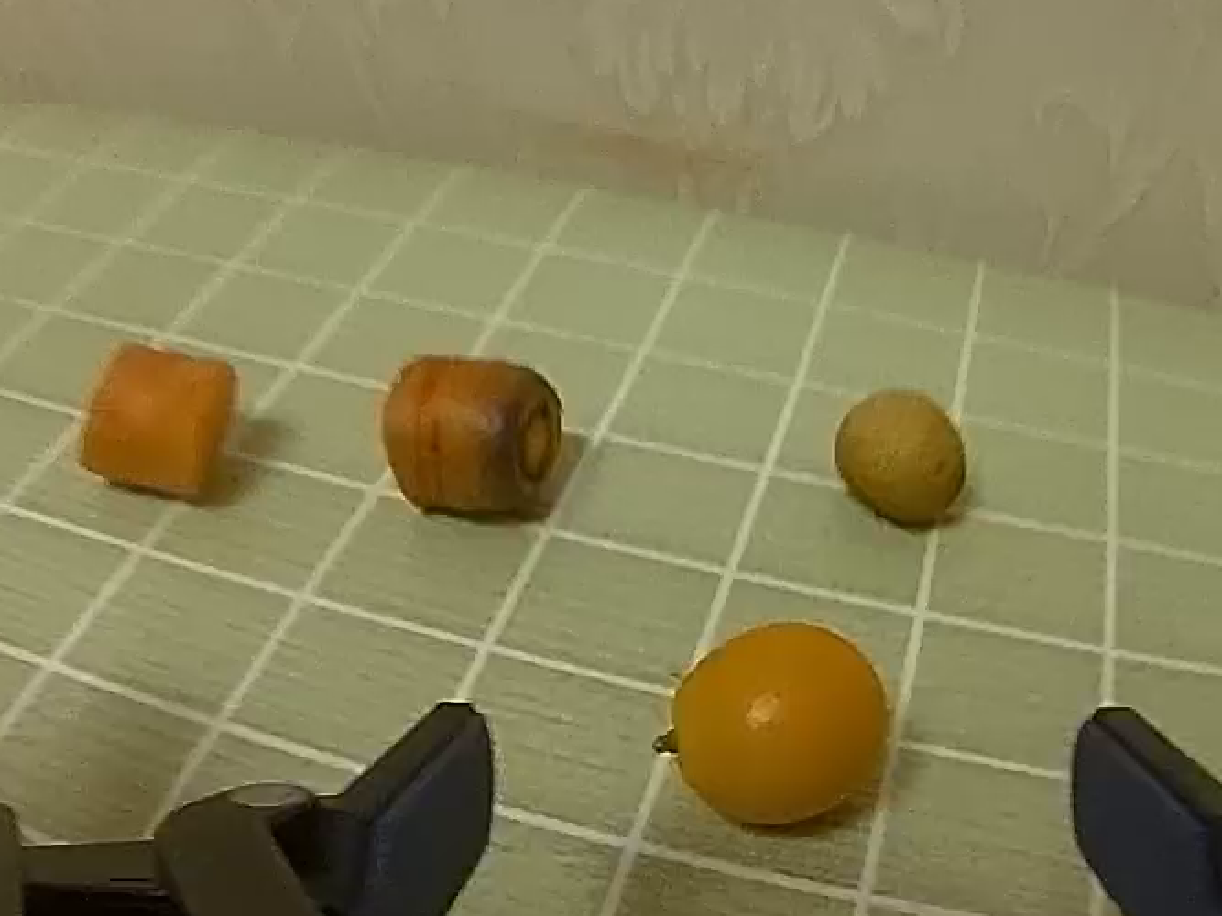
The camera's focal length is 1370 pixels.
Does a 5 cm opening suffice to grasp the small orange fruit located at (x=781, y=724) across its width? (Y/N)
Y
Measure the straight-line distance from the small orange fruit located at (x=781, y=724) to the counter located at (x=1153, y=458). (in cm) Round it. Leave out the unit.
15
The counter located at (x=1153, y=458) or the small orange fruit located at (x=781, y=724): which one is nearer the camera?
small orange fruit
